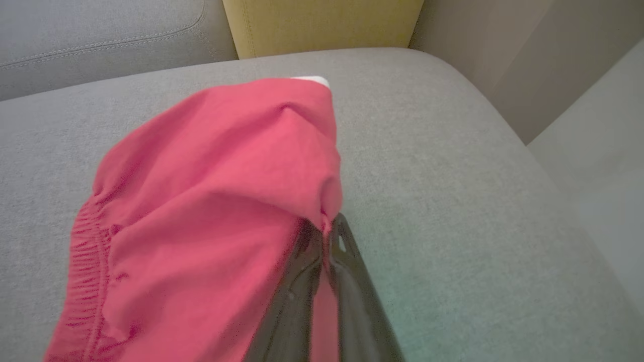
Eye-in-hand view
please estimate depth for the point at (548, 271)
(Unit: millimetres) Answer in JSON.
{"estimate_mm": 181}

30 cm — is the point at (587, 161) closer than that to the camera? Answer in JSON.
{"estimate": false}

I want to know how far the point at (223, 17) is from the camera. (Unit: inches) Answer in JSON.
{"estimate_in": 16.6}

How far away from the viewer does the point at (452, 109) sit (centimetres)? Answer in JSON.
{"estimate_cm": 26.7}

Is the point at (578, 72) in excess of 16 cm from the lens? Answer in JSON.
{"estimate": true}

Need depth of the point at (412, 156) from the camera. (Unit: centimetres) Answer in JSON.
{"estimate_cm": 22.5}

